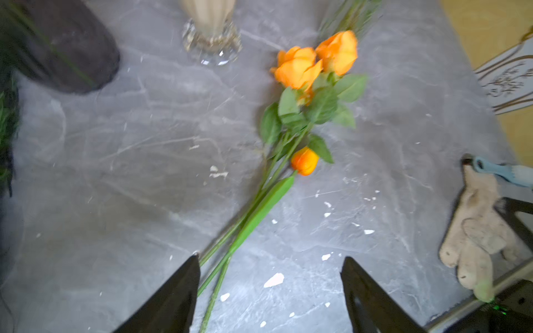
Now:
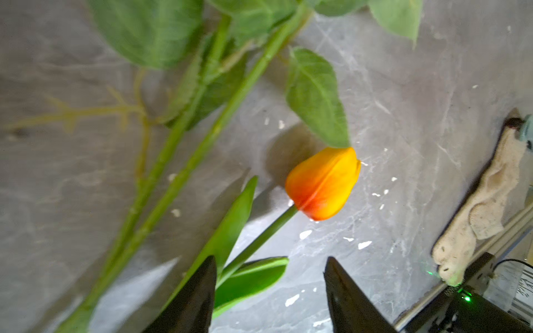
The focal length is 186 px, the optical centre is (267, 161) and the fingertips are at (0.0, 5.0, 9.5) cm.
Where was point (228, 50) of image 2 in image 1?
[289, 136]
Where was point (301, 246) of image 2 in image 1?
[326, 221]
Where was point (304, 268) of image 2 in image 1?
[330, 236]
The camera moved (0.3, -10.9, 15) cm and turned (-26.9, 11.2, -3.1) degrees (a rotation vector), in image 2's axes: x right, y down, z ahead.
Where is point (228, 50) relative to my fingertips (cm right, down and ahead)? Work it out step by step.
In image 1: (289, 136)
Lens distortion: small
Without the rotation = (289, 136) rotated by (26.9, -11.2, 3.1) degrees = (257, 34)
Parallax in x = 257 - 228 = 29 px
Pixels from centre = 257 - 267 = -10 px
Depth = (focal length * move right - pixels from centre * move ahead) / parallax = (186 * 0.3 - (-10) * 15) / 29 = (55.8 - (-150)) / 29 = 205.8 / 29 = 7.1 cm
Right of the camera ≈ -1.5 cm
Down from the camera ≈ -4.0 cm
Offset = (right, down, depth) - fingertips = (-1.5, -4.0, 7.1) - (0.0, 5.0, 9.5) = (-1.5, -9.0, -2.4) cm
Between the fingers? no
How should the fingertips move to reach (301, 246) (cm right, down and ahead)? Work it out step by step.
In image 1: (326, 221)
Lens distortion: small
Without the rotation = (326, 221) rotated by (26.9, -11.2, 3.1) degrees = (285, 133)
Parallax in y = 133 - 246 = -113 px
Pixels from centre = 133 - 161 = -28 px
Depth = (focal length * move down - pixels from centre * move ahead) / parallax = (186 * (-10.9) - (-28) * 15) / (-113) = (-2027.4 - (-420)) / (-113) = -1607.4 / (-113) = 14.2 cm
Right of the camera ≈ 2.6 cm
Down from the camera ≈ 6.0 cm
Offset = (right, down, depth) - fingertips = (2.6, 6.0, 14.2) - (0.0, 5.0, 9.5) = (2.6, 1.0, 4.7) cm
Between the fingers? no
